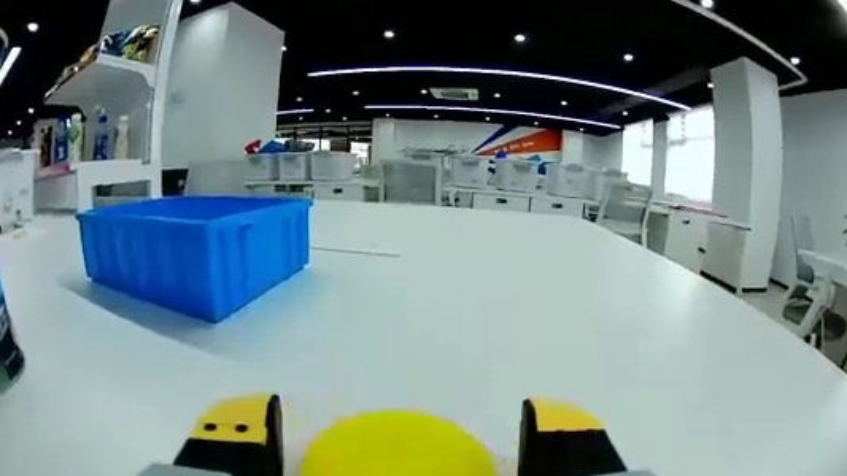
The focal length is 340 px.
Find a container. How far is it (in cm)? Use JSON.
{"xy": [329, 165], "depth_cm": 260.1}
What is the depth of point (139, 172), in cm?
94.3
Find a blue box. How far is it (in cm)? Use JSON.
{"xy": [196, 254], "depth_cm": 20.0}
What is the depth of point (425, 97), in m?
5.188
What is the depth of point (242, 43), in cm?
266.1
